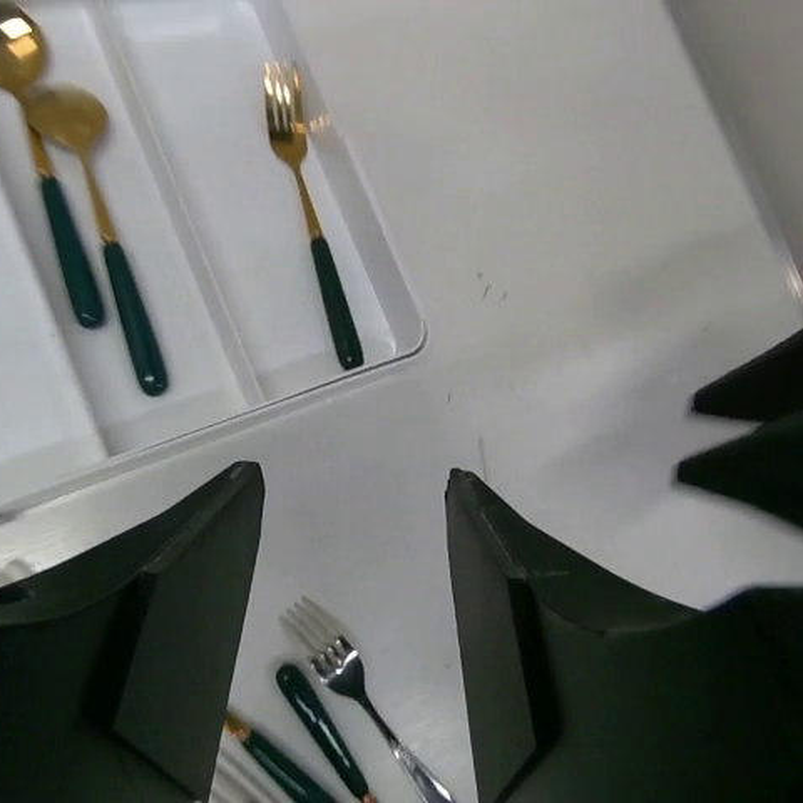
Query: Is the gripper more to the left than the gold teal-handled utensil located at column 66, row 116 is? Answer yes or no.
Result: no
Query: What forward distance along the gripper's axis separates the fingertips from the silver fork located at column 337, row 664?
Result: Estimated 3.7 centimetres.
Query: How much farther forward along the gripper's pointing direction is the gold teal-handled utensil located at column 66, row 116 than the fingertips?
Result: About 26.3 centimetres.
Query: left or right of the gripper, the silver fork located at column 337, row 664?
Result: From what I can see, left.
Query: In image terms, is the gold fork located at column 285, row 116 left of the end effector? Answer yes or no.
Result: yes
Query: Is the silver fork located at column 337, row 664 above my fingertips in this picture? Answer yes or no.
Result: No.
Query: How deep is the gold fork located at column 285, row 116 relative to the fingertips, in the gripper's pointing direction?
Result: 31.2 centimetres.
